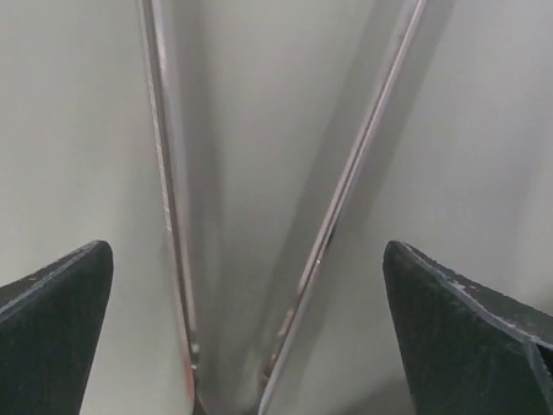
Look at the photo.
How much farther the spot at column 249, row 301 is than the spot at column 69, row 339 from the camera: 0.056 metres.
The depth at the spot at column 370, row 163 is 0.170 metres.
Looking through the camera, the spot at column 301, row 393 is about 0.169 metres away.
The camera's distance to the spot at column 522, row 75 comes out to 0.169 metres.
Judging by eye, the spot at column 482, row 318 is 0.089 metres from the camera.
